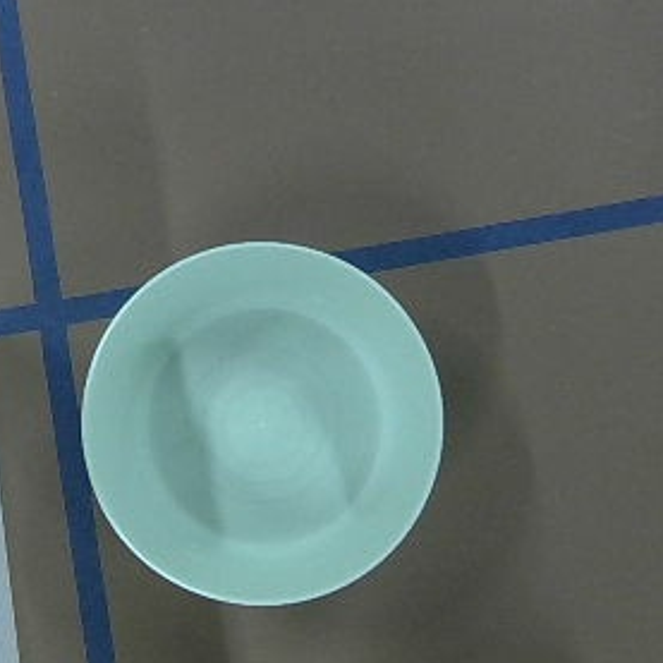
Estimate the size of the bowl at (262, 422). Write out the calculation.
Actual size ≈ 12.1 cm
Edge pixels: (263, 242), (263, 606)
Size in pixels = 606 − 242 = 364 px
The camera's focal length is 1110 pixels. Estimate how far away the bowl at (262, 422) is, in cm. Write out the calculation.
Depth = focal length × actual size / size in pixels = 1110 × 12.1 / 364 = 36.9 cm
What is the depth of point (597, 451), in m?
0.407
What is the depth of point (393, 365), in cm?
39.0
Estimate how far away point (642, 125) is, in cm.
42.1
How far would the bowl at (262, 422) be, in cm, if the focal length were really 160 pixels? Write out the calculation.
Depth = focal length × actual size / size in pixels = 160 × 12.1 / 364 = 5.3 cm
